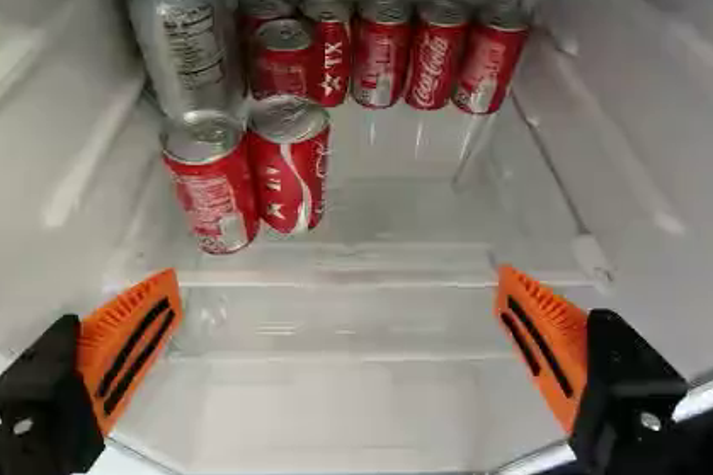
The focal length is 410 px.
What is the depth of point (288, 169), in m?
0.30
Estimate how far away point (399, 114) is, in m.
0.49
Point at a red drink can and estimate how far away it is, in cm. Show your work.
Position in the image: (444, 17)
Opposite edges: (425, 110), (446, 1)
Span in pixels = √((446 − 425)² + (110 − 1)²) = 111 px
Actual span ≈ 11.0 cm
Distance = focal length × actual span / span in pixels = 410 × 11.0 / 111 = 40.6 cm
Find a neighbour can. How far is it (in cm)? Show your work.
Position in the image: (497, 36)
Opposite edges: (467, 51), (514, 66)
Span in pixels = √((514 − 467)² + (66 − 51)²) = 49 px
Actual span ≈ 4.9 cm
Distance = focal length × actual span / span in pixels = 410 × 4.9 / 49 = 41.0 cm
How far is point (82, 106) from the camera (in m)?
0.28
